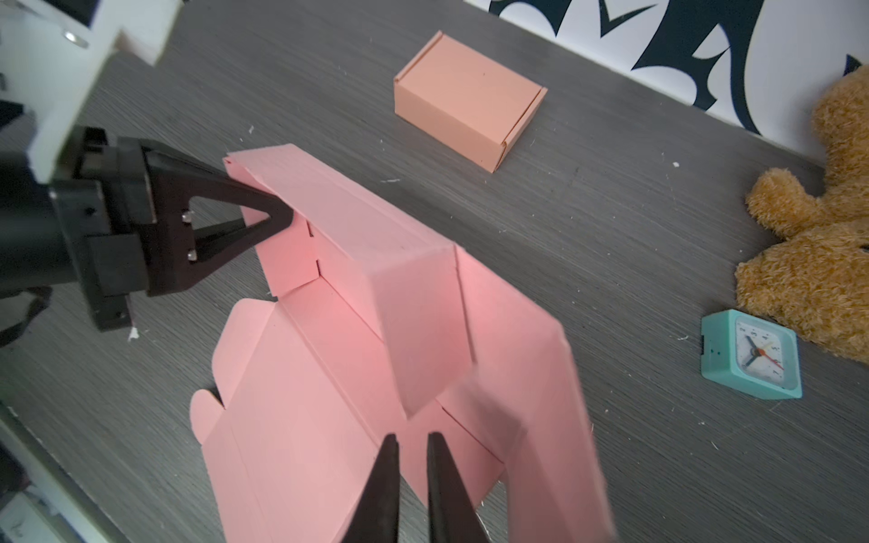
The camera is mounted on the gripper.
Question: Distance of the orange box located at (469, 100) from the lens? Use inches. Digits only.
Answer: 13.7

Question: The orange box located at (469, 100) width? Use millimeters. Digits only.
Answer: 111

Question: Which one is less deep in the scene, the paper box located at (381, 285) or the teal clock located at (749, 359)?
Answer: paper box

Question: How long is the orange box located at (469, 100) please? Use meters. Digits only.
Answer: 0.157

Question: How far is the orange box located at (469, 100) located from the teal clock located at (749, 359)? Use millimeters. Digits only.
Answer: 356

